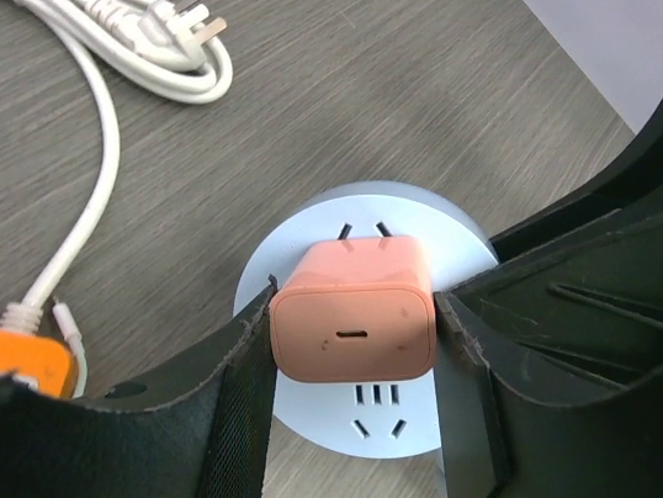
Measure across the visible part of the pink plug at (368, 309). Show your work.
Physical size ≈ 4.2 cm
Edge pixels: (269, 314), (434, 307)
Size in pixels = √((434 - 269)² + (314 - 307)²) = 165 px
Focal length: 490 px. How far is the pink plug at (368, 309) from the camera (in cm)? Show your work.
Depth = focal length · physical size / size in pixels = 490 · 4.2 / 165 = 12.5 cm
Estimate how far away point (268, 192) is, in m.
0.27
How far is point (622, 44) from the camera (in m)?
0.45
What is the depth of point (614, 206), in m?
0.18
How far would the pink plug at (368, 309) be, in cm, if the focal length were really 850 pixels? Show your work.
Depth = focal length · physical size / size in pixels = 850 · 4.2 / 165 = 21.6 cm
